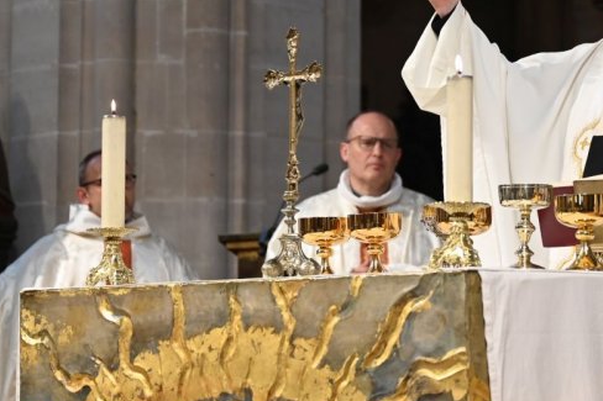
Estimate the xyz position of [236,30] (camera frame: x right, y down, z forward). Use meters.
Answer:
(-0.28, -0.75, 18.82)

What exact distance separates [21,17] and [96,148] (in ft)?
3.88

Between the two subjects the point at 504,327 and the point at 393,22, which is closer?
the point at 504,327

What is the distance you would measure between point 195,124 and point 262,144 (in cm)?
37

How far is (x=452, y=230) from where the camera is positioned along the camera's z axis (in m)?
8.26

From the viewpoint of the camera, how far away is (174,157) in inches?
730

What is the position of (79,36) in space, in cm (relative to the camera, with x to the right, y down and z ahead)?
(-98, -72, 1896)

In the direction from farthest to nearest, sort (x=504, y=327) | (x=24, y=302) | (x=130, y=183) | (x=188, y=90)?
(x=188, y=90) > (x=130, y=183) > (x=24, y=302) > (x=504, y=327)

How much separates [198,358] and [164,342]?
0.16m

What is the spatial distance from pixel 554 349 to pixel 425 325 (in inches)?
10.8

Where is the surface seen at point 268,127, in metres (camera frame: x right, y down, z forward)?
(-0.14, -0.32, 18.91)

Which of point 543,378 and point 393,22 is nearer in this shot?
point 543,378

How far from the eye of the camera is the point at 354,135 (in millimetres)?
14544

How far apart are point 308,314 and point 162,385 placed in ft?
1.77

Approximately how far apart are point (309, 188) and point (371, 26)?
2935 centimetres

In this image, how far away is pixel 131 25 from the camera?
62.0 ft

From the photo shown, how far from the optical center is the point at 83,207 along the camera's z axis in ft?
51.5

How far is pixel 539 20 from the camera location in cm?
4619

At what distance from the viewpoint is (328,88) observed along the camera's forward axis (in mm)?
19121

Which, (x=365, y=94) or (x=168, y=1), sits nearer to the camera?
(x=168, y=1)

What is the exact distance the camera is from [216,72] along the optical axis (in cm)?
1869

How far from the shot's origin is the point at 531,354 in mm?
7895

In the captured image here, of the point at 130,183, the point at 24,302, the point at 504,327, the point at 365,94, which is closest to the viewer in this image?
the point at 504,327
